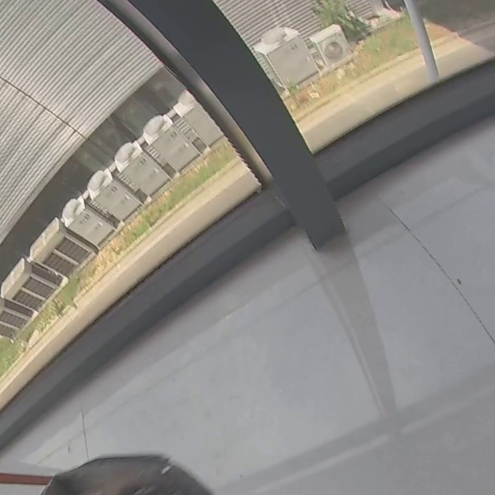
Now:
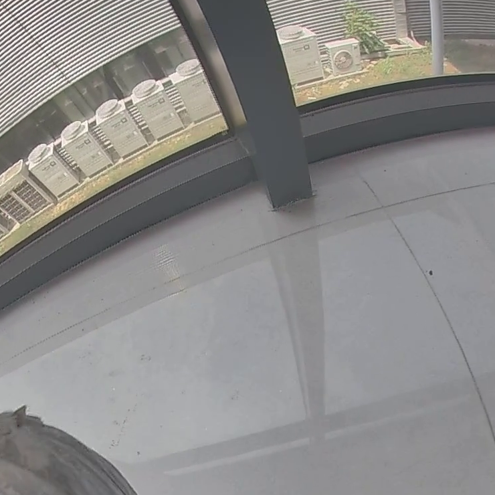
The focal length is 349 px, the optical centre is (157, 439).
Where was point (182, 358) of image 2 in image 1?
[264, 392]
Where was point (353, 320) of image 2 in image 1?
[400, 336]
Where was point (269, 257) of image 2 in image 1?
[320, 294]
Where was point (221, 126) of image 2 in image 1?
[254, 183]
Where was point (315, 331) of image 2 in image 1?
[370, 351]
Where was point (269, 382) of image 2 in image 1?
[340, 401]
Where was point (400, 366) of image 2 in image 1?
[445, 368]
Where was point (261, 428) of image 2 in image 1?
[339, 440]
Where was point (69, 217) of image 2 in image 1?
[137, 285]
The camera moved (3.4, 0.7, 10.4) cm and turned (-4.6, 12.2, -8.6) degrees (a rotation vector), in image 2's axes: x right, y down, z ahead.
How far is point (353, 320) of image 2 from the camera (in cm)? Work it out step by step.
Same point in image 1: (400, 336)
Lens distortion: too large to triangulate
Estimated depth ≈ 37.4 cm
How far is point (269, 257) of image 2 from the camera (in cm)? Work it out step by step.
Same point in image 1: (320, 294)
Lens distortion: too large to triangulate
Estimated depth ≈ 43.9 cm
